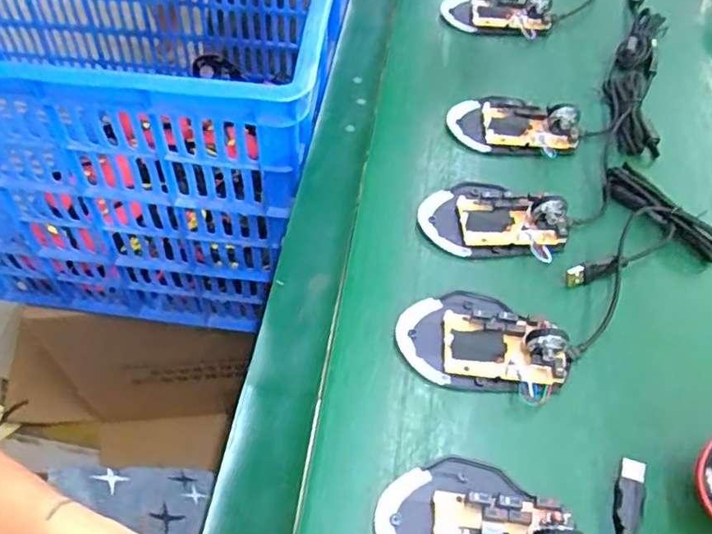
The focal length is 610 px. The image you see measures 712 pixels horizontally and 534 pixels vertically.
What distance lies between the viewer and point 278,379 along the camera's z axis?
0.403 metres

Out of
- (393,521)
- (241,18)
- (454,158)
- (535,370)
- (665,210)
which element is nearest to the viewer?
(393,521)

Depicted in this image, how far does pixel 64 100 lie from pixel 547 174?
1.348 feet

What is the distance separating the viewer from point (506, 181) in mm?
505

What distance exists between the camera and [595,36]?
0.632 m

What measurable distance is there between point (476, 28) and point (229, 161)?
11.67 inches

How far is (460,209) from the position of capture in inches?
19.06

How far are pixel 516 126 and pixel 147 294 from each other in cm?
50.2

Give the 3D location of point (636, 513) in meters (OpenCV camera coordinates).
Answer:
(0.157, 0.138, 0.359)

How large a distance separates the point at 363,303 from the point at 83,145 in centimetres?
31.5

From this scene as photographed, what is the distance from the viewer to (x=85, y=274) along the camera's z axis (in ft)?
2.441

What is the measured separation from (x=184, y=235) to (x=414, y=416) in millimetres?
363

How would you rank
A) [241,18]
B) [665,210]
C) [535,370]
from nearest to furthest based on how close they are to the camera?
1. [535,370]
2. [665,210]
3. [241,18]

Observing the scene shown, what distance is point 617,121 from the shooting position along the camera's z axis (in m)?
0.541

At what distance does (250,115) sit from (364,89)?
124 millimetres

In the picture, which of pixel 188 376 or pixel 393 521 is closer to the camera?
pixel 393 521

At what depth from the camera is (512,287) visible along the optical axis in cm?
45.1

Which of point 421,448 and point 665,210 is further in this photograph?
point 665,210

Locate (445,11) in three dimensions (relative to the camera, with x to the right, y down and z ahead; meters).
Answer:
(0.092, -0.269, 0.644)

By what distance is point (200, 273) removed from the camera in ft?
2.285

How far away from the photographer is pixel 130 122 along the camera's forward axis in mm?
518

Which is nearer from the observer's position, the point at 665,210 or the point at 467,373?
the point at 467,373

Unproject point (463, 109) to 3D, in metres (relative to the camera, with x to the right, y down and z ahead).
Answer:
(0.095, -0.142, 0.554)
